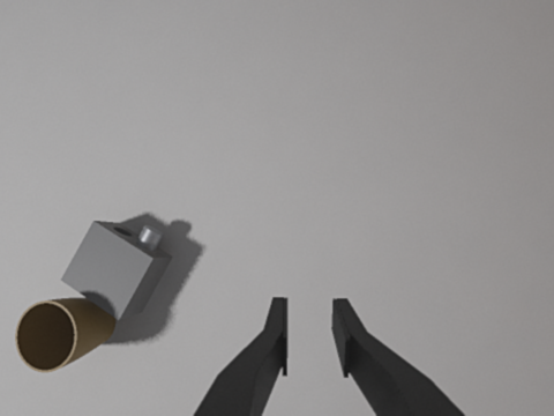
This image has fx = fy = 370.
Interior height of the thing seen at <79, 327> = 2.2in
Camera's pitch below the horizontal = 78°
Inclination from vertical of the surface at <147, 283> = 0°
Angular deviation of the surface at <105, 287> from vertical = 90°
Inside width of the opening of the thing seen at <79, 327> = 2.0in
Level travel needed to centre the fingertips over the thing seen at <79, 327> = 8.9in
